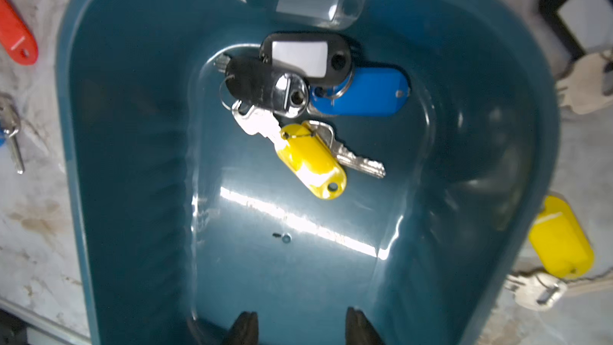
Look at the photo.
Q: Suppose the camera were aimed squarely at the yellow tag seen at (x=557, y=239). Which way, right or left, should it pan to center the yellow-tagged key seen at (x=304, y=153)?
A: left
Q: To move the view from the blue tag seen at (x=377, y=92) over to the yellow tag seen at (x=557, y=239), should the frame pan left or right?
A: right
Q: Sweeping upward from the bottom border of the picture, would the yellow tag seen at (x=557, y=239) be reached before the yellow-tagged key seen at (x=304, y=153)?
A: yes
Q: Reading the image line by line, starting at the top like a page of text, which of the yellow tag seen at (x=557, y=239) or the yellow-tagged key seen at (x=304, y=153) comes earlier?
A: the yellow-tagged key
